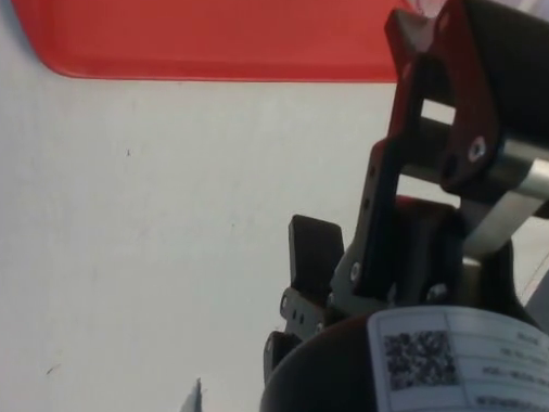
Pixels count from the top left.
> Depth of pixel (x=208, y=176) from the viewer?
54.7 cm, roughly.
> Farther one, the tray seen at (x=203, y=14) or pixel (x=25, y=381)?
Probably pixel (x=25, y=381).
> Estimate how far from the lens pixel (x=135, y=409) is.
69.6 cm.
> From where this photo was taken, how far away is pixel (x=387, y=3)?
Depth: 50.4 cm.
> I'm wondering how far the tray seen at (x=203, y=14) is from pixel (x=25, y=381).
Estimated: 38.1 cm.
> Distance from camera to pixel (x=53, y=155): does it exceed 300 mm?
yes
